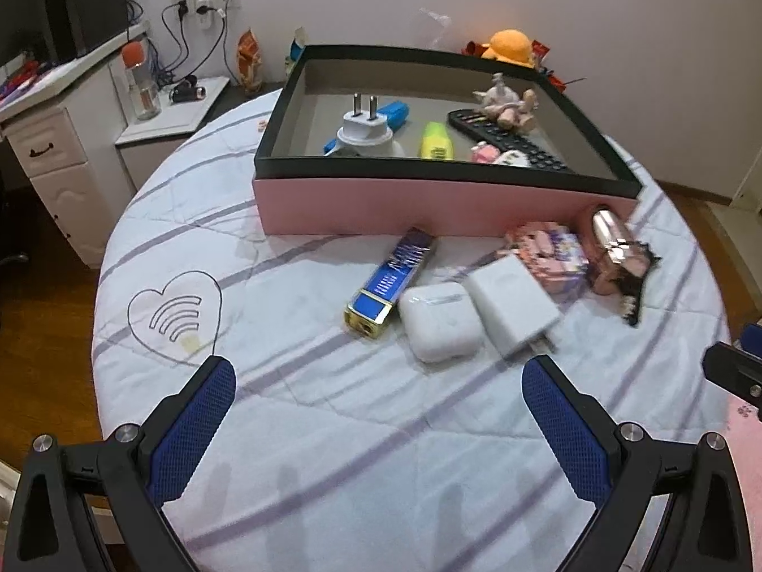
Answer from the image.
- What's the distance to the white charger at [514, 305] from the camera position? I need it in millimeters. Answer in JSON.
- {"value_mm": 180}
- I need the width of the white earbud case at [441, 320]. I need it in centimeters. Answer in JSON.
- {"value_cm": 4.0}
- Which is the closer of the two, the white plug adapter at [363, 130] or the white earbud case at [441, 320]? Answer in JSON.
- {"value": "white earbud case"}
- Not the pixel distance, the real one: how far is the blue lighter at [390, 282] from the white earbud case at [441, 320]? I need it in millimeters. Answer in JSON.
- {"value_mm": 36}
